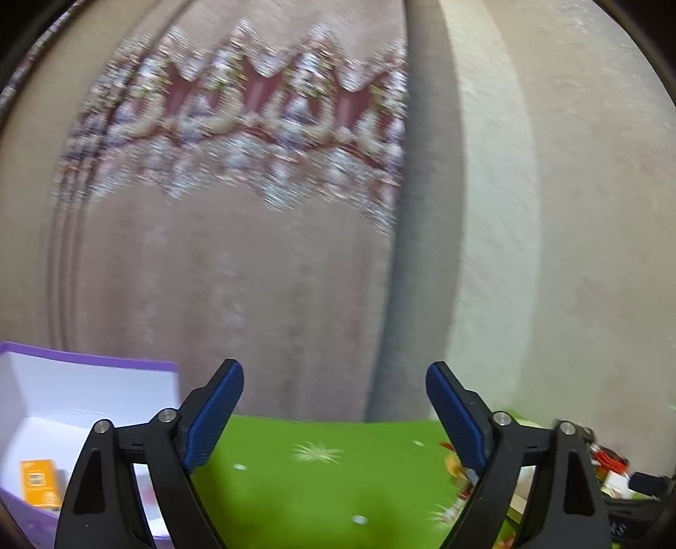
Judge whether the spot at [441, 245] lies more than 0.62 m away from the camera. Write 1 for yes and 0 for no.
0
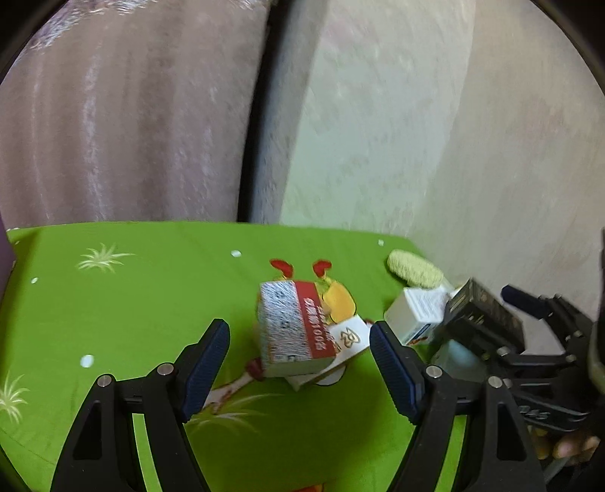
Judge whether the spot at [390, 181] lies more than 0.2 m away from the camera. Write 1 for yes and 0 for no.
1
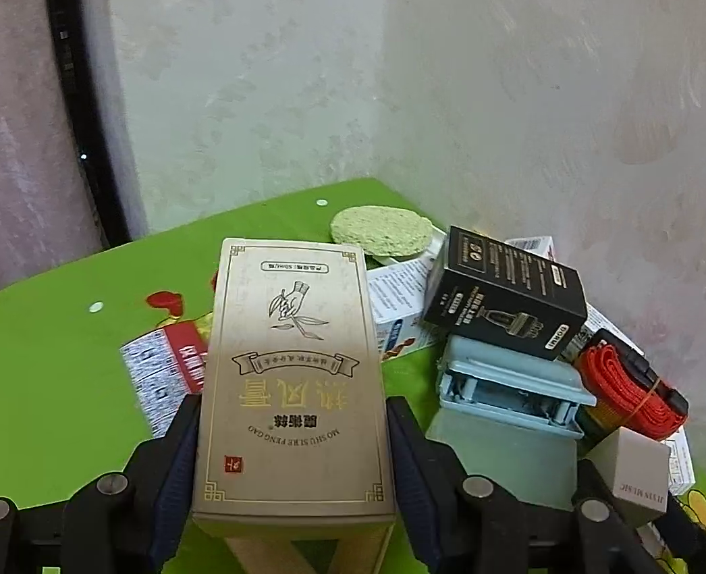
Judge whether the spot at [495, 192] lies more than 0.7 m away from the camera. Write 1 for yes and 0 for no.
0
